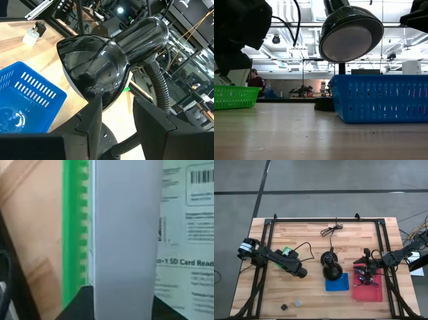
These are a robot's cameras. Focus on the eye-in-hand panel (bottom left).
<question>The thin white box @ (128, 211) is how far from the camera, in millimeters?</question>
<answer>Around 72 millimeters</answer>
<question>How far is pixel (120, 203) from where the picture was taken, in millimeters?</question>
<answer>Around 72 millimeters</answer>
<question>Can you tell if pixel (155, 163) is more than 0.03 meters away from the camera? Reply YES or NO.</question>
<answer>YES</answer>
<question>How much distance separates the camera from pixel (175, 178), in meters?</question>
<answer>Around 0.170 meters</answer>
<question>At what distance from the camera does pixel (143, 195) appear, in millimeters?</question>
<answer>Around 71 millimeters</answer>
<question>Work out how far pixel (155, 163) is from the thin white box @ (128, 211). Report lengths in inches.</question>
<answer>Around 0.5 inches</answer>
